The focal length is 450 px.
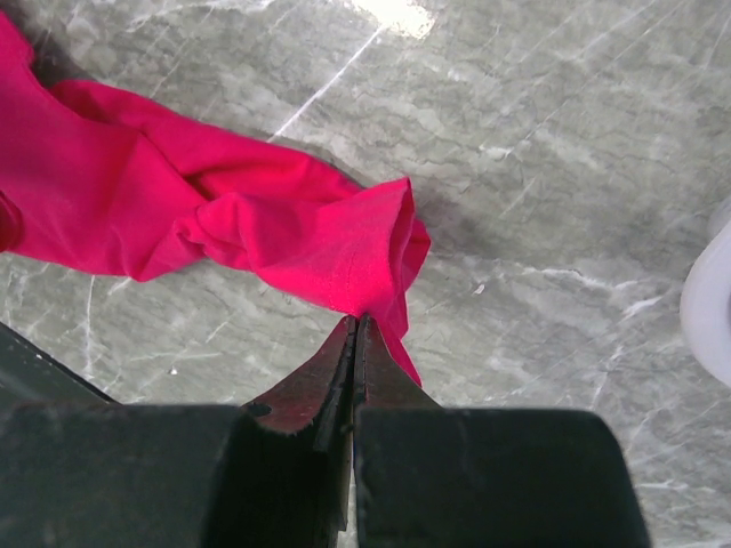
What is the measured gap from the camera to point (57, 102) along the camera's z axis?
29.0cm

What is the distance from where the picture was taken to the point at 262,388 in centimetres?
35.6

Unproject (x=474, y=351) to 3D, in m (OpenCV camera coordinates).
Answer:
(0.066, 0.052, 0.297)

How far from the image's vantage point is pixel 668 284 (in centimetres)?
25.2

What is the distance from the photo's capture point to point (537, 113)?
24.1 centimetres

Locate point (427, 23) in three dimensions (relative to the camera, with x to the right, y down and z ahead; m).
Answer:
(0.029, -0.134, 0.240)

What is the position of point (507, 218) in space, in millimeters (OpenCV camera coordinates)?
(78, -31, 263)

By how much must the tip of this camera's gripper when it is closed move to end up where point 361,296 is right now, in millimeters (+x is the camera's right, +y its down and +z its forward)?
(1, -9, 18)

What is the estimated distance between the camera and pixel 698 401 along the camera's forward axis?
0.882ft

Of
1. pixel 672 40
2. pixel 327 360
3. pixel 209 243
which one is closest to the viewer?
pixel 327 360

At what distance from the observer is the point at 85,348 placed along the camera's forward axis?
396 millimetres

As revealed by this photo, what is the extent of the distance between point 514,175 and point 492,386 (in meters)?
0.140

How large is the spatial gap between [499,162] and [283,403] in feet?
0.700

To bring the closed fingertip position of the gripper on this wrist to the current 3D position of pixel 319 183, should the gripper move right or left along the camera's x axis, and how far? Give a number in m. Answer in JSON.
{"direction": "left", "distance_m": 0.028}

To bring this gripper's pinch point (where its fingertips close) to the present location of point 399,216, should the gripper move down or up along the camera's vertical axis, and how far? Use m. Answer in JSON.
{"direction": "up", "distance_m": 0.045}

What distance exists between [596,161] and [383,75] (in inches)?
5.00

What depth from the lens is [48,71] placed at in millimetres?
312

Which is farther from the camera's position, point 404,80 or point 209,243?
point 209,243

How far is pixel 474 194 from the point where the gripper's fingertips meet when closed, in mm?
146

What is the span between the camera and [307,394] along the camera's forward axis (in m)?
0.084

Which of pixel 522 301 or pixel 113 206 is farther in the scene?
pixel 113 206

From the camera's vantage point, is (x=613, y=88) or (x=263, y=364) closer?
(x=613, y=88)

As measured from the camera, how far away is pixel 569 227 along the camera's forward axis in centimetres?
25.6

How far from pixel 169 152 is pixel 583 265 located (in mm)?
268

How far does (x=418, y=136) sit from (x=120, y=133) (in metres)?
0.196

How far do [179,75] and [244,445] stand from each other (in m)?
0.309

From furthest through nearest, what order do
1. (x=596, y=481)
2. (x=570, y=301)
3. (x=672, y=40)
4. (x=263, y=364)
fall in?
(x=263, y=364) > (x=570, y=301) > (x=672, y=40) > (x=596, y=481)
